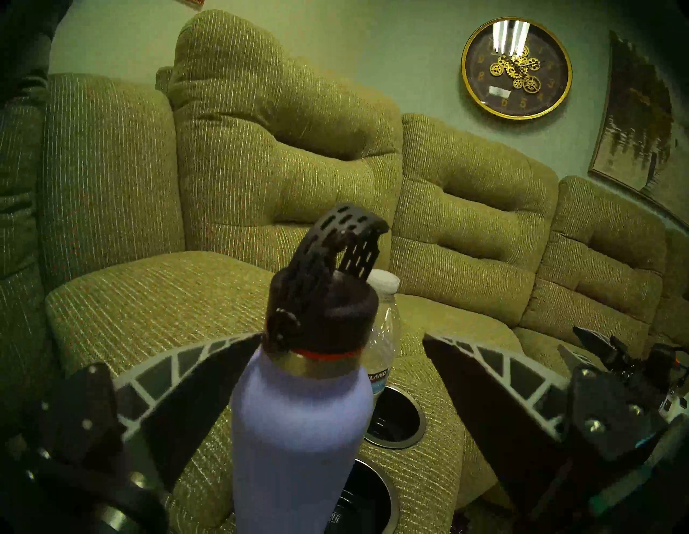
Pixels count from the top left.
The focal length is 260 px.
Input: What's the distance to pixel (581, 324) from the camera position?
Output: around 0.865m
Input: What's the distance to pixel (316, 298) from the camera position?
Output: around 0.082m
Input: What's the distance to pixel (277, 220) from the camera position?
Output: around 0.641m
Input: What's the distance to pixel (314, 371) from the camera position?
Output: around 0.088m
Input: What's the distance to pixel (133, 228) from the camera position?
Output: around 0.432m
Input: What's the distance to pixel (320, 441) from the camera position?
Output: around 0.086m
